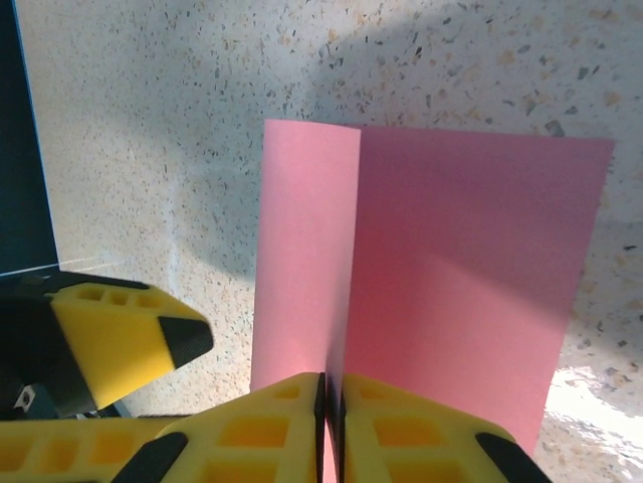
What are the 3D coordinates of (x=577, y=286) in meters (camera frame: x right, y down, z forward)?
(0.062, 0.010, 0.096)

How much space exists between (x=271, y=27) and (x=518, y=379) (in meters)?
0.153

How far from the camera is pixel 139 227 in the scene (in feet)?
1.004

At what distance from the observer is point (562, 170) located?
9.2 cm

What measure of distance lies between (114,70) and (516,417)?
1.060ft

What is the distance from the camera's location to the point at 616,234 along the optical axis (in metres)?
0.088

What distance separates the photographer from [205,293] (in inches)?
9.55

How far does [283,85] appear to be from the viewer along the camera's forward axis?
0.157 meters

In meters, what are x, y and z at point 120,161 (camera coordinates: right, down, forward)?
(-0.161, -0.067, 0.310)

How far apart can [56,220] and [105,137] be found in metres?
0.284

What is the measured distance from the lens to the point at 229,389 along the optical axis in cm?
24.5

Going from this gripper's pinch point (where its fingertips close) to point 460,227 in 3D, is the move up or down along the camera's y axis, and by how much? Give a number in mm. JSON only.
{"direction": "up", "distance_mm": 39}

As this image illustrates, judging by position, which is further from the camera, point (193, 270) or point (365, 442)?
point (193, 270)

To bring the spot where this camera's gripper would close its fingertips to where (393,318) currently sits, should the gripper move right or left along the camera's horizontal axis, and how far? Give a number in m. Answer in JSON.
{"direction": "right", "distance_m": 0.019}

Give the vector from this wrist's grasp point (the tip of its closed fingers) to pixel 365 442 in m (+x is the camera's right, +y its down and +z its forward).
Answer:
(0.005, -0.005, -0.033)

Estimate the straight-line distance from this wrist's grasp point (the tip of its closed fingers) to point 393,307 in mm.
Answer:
35

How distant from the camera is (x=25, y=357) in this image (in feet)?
0.514

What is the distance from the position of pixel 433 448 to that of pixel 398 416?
0.011 metres

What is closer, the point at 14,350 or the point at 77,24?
the point at 14,350

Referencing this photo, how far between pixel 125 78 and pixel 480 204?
0.880 ft

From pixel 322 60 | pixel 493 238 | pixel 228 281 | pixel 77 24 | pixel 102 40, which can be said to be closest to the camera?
pixel 493 238

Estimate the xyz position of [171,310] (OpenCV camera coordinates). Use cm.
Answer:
(-6.6, 2.8, 17.0)

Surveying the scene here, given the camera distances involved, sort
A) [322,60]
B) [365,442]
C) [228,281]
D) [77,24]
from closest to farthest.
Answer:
[365,442]
[322,60]
[228,281]
[77,24]

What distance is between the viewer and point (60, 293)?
15.7cm

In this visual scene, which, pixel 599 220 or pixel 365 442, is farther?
pixel 599 220

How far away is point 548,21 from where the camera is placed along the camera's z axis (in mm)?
90
